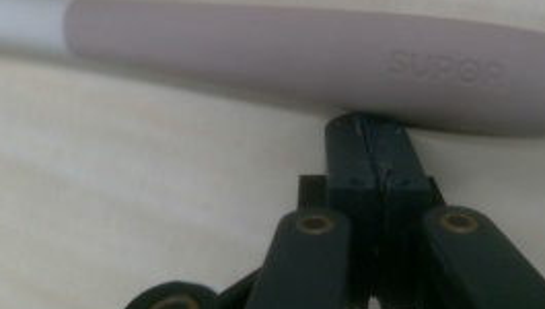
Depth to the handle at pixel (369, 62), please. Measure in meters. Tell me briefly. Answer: The handle at pixel (369, 62) appears at a camera distance of 0.082 m.
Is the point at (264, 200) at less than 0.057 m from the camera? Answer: no
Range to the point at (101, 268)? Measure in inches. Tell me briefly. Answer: The z-distance from the camera to the point at (101, 268) is 5.8 in.
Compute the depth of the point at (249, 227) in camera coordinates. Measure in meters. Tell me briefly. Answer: The z-distance from the camera to the point at (249, 227) is 0.132 m.
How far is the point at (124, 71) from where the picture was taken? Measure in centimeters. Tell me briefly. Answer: The distance from the camera to the point at (124, 71) is 13.0 cm.
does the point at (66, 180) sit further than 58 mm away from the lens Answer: yes
